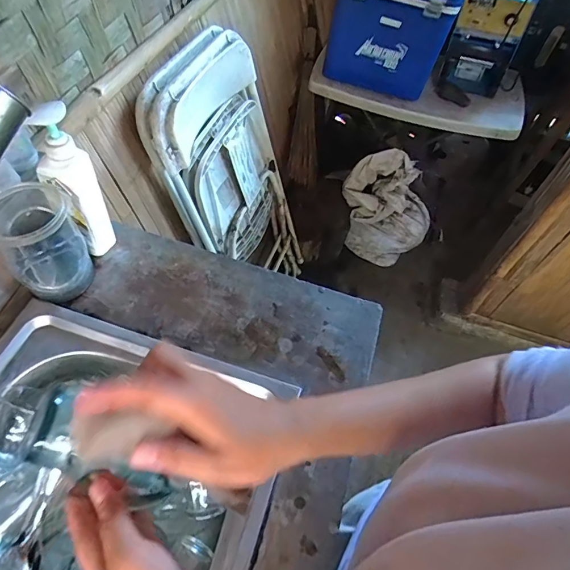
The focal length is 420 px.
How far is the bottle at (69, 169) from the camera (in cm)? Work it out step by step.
Edge pixels: (35, 106), (104, 255)
Real size: about 22.5 cm
Apparent size = sqrt((104 - 35)^2 + (255 - 106)^2) = 164 px
Distance = focal length * real size / apparent size = 420 * 22.5 / 164 = 57.6 cm
